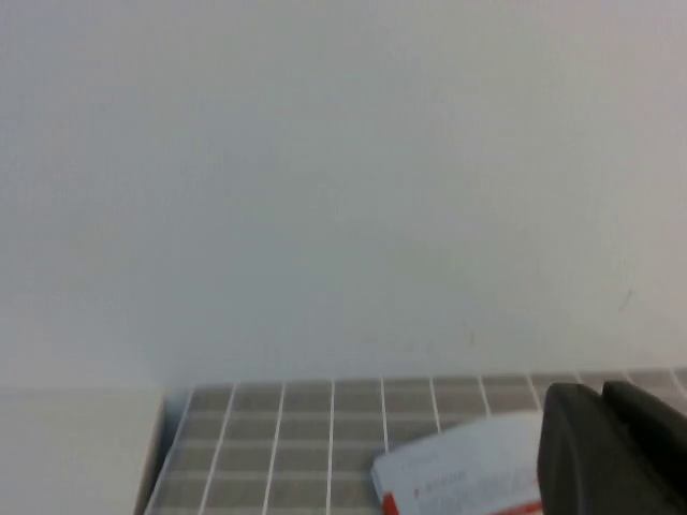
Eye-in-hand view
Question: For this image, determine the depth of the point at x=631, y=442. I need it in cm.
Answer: 8.9

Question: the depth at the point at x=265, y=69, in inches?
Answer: 19.4

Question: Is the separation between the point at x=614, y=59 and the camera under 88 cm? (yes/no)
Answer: yes

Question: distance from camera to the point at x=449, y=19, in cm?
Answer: 47.7

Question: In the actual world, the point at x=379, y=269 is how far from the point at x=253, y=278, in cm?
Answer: 11.5

